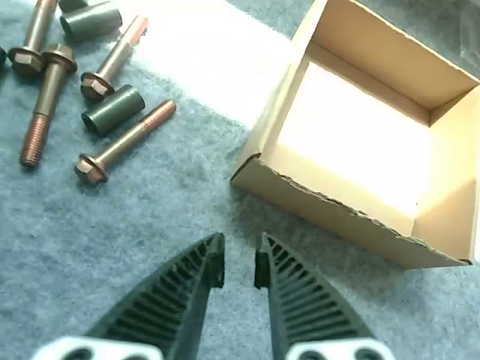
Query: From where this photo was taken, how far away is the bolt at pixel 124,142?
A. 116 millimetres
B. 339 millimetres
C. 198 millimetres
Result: C
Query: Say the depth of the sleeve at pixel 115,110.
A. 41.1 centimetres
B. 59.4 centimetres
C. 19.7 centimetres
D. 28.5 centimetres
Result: C
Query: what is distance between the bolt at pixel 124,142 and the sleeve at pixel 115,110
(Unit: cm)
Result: 1.9 centimetres
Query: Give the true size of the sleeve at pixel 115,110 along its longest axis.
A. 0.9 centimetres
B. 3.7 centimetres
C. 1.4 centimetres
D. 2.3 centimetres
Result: B
